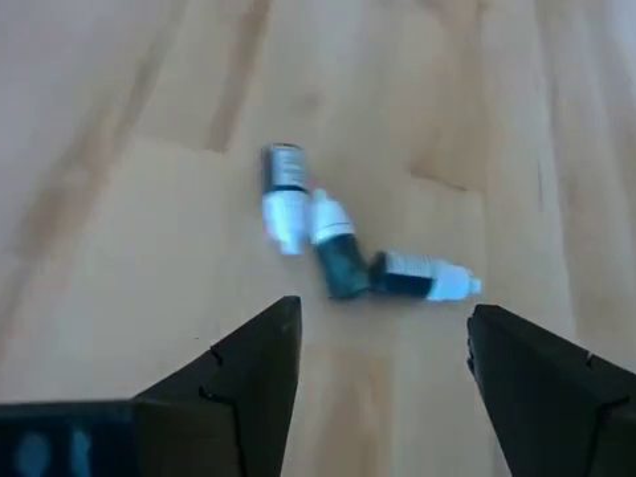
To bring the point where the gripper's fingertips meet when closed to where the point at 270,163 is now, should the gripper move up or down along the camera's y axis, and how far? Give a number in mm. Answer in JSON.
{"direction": "up", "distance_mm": 59}

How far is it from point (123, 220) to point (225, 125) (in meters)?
0.075

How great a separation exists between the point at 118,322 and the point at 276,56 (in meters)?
0.183

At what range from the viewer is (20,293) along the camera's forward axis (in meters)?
0.178

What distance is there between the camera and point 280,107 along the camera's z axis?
0.830ft

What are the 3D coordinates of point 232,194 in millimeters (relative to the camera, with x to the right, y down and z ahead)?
(-42, -22, 220)

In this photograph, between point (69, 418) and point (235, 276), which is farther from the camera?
point (235, 276)

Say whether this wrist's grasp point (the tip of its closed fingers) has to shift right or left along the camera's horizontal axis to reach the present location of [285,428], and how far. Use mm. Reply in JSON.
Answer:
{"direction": "left", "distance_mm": 25}

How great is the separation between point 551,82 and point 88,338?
1.170 ft

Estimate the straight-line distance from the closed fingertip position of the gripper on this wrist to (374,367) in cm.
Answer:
9.4

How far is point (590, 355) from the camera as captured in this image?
73 millimetres

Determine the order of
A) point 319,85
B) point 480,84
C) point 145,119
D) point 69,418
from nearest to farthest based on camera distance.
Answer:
point 69,418 < point 145,119 < point 319,85 < point 480,84

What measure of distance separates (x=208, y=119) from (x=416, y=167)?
0.121 m

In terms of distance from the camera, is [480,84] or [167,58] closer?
[167,58]

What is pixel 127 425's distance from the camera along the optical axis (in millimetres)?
36

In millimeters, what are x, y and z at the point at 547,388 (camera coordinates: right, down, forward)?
(40, 26, 71)

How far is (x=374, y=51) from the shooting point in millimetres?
296

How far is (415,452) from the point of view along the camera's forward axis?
18.0 cm

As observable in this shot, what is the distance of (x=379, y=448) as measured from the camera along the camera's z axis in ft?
0.585

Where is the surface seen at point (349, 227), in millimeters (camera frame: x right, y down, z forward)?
(16, -6, 214)

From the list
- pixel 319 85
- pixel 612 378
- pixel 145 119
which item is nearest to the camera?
pixel 612 378

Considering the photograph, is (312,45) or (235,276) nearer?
(235,276)

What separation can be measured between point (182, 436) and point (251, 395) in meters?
0.023

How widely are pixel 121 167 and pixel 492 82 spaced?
0.258 metres

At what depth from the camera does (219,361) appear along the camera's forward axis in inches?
2.79

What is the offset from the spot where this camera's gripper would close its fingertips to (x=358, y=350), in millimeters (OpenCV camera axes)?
(0, 31, 88)

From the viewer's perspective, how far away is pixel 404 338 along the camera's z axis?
0.203m
